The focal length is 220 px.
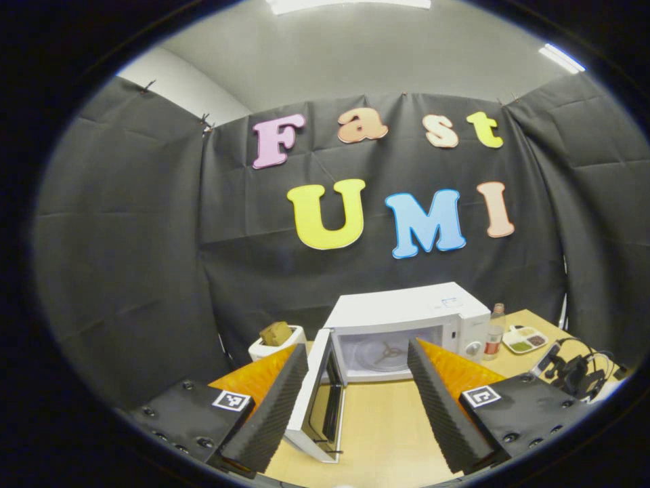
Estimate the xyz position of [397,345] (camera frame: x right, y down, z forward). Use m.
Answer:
(0.238, 0.398, 0.639)

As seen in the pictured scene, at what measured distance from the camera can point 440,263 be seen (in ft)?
2.918

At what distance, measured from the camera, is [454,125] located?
0.889 meters

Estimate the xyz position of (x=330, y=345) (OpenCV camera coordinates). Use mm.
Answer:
(7, 286, 487)

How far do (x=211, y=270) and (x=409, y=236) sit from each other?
96.6 cm

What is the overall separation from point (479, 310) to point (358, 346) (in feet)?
1.412

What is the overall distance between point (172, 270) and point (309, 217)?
2.285 ft

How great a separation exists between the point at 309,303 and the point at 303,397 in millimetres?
680

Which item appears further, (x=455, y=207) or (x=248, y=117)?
(x=248, y=117)

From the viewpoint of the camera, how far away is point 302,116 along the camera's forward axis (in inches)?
40.76

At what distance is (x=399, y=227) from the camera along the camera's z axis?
919 mm

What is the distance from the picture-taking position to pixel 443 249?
2.900ft

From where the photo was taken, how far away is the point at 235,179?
40.39 inches

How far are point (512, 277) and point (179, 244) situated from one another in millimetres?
1659

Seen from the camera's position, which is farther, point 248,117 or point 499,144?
point 248,117

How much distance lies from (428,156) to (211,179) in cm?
113.4

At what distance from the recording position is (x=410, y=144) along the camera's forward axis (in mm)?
926

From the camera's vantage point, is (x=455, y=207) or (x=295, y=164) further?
(x=295, y=164)

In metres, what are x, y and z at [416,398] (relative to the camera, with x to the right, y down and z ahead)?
(0.236, 0.497, 0.417)

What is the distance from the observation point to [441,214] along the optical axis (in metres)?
0.887

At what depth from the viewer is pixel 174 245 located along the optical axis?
0.825 meters
